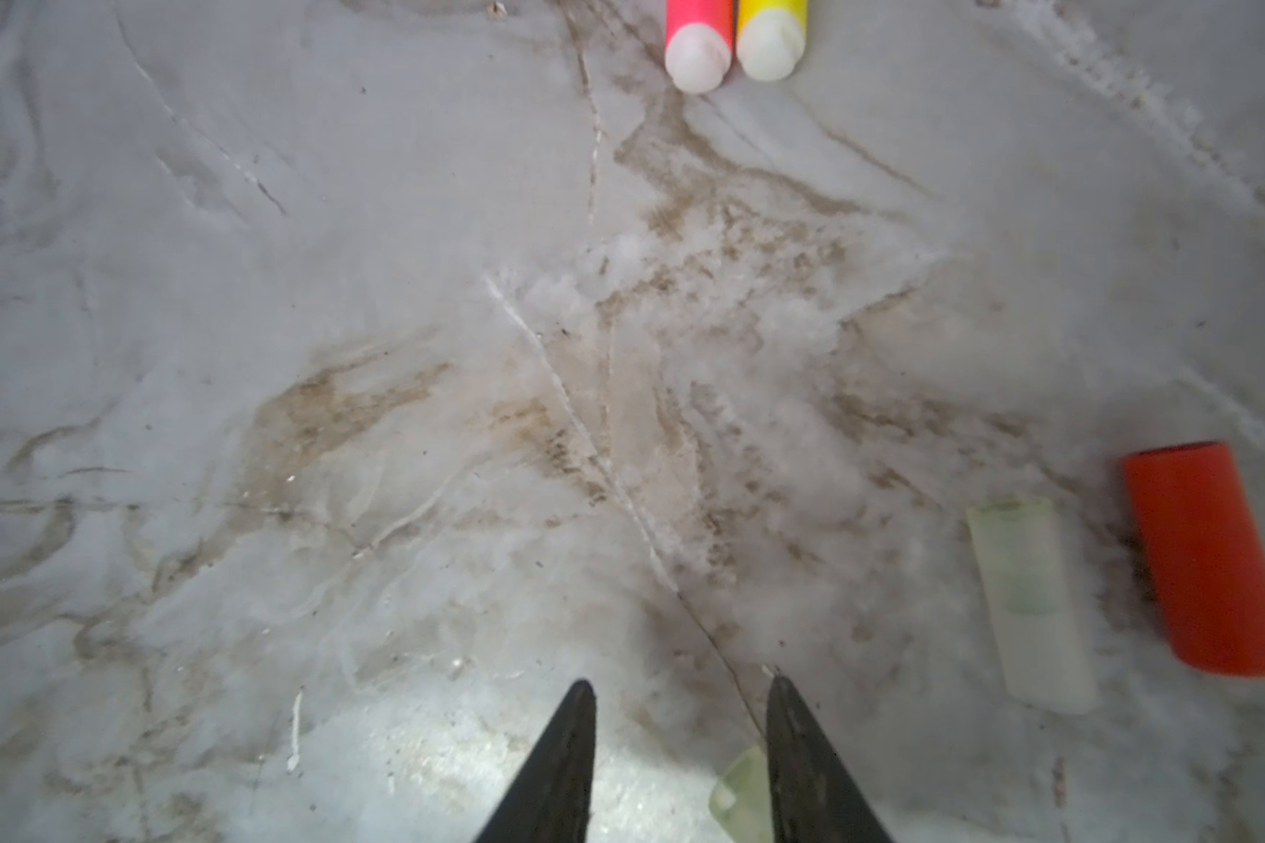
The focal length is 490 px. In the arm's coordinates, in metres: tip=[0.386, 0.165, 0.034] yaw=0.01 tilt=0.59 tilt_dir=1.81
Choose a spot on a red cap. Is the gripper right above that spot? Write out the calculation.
Red cap: at (1209, 557)
Spot straight below the gripper: (687, 671)
Gap right in the picture ≈ 0.097 m
Gap up in the picture ≈ 0.027 m
Picture right, in the arm's axes = (cos(yaw), sin(yaw)) = (cos(0.01), sin(0.01)) = (1.000, 0.010)
Picture up, in the arm's axes = (-sin(yaw), cos(yaw)) = (-0.010, 1.000)
Move = gap right × picture right + gap up × picture up = 0.097 × (1.000, 0.010) + 0.027 × (-0.010, 1.000) = (0.097, 0.028) m
New position = tip + move = (0.386, 0.165) + (0.097, 0.028) = (0.483, 0.193) m
Distance to move = √(0.097² + 0.028²) = 0.101 m
Lined up (within 0.02 m)? 0.101 ≥ 0.02, so no
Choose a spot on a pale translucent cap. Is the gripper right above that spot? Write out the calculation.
Pale translucent cap: at (1029, 602)
Spot straight below the gripper: (687, 671)
Gap right in the picture ≈ 0.071 m
Gap up in the picture ≈ 0.017 m
Picture right, in the arm's axes = (cos(yaw), sin(yaw)) = (cos(0.01), sin(0.01)) = (1.000, 0.010)
Picture up, in the arm's axes = (-sin(yaw), cos(yaw)) = (-0.010, 1.000)
Move = gap right × picture right + gap up × picture up = 0.071 × (1.000, 0.010) + 0.017 × (-0.010, 1.000) = (0.071, 0.018) m
New position = tip + move = (0.386, 0.165) + (0.071, 0.018) = (0.457, 0.183) m
Distance to move = √(0.071² + 0.018²) = 0.073 m
Lined up (within 0.02 m)? 0.073 ≥ 0.02, so no
